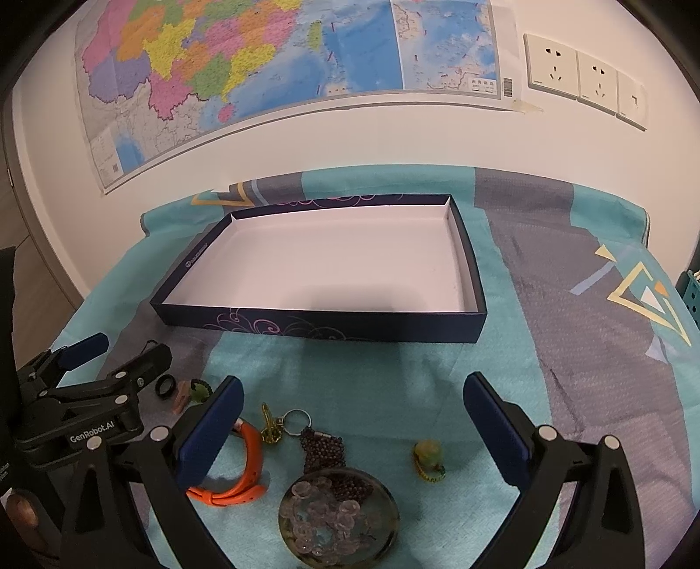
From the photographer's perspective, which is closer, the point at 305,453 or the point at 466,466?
the point at 466,466

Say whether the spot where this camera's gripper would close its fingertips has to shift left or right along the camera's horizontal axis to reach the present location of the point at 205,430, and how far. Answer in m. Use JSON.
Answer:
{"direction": "left", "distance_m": 0.049}

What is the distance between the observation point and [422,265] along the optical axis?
0.244 meters

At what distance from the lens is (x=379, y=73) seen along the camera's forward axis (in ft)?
0.847

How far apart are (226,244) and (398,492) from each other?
0.330m

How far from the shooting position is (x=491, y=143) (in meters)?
0.292

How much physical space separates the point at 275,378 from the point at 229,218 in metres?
0.267

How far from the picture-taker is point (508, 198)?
31.9 cm

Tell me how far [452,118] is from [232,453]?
17.01 inches

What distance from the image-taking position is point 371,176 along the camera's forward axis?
0.354m

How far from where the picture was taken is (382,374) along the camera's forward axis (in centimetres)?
17.0

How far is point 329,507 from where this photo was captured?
102mm

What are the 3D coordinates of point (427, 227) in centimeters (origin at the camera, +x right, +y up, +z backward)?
(8.6, 8.5, -28.8)

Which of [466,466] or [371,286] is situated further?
[371,286]

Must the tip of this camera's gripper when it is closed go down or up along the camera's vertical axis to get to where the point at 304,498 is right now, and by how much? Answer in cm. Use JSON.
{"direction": "down", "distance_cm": 6.0}

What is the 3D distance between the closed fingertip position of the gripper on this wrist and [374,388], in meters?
0.041

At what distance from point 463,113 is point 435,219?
168mm

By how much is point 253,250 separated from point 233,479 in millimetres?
250

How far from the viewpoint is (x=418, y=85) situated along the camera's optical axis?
26.1 centimetres

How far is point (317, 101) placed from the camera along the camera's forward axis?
300mm

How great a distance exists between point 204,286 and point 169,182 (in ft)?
1.178

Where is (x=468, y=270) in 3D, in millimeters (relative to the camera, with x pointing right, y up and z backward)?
(97, 27, -207)

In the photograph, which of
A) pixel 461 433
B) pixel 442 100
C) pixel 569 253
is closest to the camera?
pixel 461 433

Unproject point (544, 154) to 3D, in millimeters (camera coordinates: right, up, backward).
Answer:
(283, 218, -273)

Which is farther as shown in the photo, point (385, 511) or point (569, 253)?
point (569, 253)

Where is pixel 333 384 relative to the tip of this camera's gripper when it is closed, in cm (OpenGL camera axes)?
(-1.3, -1.7, -4.1)

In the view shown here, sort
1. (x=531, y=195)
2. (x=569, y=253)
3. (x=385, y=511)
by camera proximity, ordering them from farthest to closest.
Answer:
1. (x=531, y=195)
2. (x=569, y=253)
3. (x=385, y=511)
